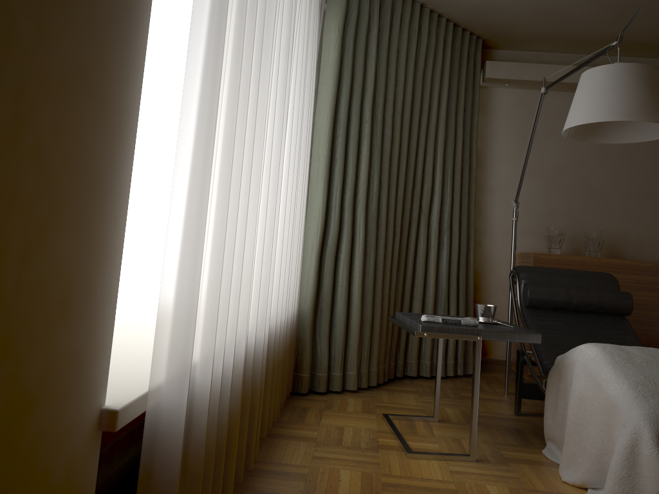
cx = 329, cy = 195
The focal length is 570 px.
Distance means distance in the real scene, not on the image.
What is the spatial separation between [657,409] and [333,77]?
2217 mm

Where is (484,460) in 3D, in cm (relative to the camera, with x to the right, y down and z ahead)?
(62, 107, 229)

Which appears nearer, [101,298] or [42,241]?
[42,241]

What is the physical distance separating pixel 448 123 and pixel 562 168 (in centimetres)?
105

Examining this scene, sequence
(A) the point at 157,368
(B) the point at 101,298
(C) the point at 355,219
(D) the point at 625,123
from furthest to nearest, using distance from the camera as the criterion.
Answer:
(C) the point at 355,219 > (D) the point at 625,123 > (A) the point at 157,368 > (B) the point at 101,298

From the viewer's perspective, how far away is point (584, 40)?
416 cm

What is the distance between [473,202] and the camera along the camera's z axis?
4124 millimetres

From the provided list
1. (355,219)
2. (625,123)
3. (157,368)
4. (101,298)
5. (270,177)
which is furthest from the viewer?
(355,219)

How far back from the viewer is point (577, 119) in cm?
246

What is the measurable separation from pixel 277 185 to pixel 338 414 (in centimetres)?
138

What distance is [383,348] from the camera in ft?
11.4

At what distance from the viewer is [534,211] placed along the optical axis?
432cm

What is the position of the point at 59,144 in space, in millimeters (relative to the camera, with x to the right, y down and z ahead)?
(-377, -72, 794)

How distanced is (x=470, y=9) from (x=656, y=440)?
2888mm

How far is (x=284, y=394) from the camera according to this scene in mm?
2669

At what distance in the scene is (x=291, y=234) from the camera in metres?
2.52

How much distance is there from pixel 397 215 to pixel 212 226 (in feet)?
7.99

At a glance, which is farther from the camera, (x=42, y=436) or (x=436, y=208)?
(x=436, y=208)

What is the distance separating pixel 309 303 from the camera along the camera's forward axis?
10.2 ft

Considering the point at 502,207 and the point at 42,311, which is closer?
the point at 42,311

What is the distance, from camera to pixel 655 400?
5.99ft

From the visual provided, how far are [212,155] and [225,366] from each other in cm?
61

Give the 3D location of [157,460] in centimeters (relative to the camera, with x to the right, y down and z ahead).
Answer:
(-32, 49, 105)
